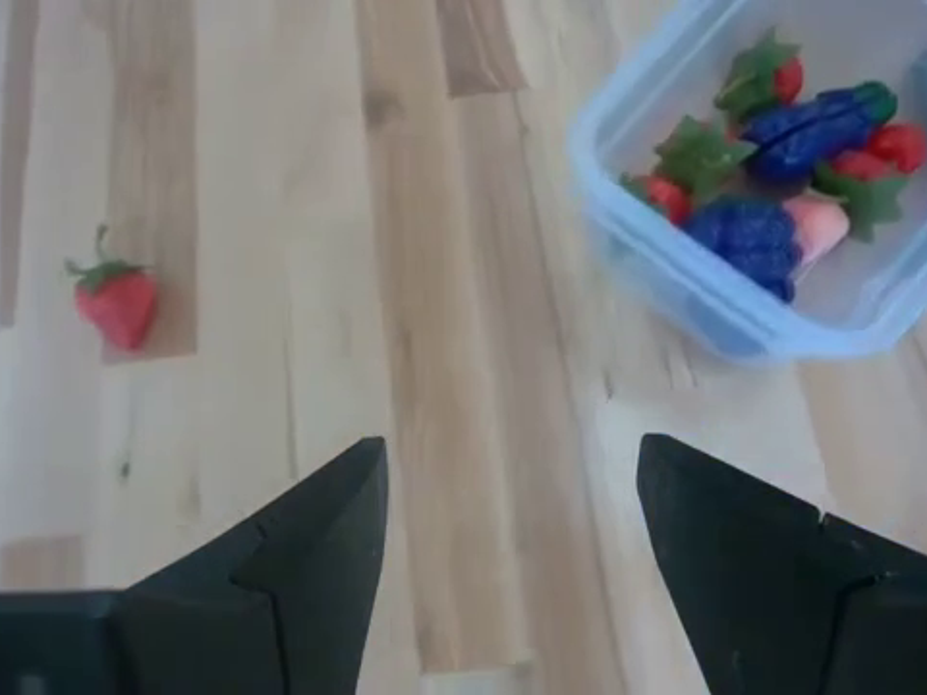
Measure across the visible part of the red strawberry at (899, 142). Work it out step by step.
Real size ≈ 2.5 cm
Edge pixels: (878, 129), (925, 159)
Apparent size = √((925 − 878)² + (159 − 129)²) = 56 px
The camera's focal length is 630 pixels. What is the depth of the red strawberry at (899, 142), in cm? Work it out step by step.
Distance = focal length × real size ÷ apparent size = 630 × 2.5 ÷ 56 = 28.1 cm
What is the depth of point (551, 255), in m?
0.291
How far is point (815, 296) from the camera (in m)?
0.278
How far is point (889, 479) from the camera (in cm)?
25.5
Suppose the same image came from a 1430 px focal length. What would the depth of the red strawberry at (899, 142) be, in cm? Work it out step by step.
Distance = focal length × real size ÷ apparent size = 1430 × 2.5 ÷ 56 = 63.8 cm
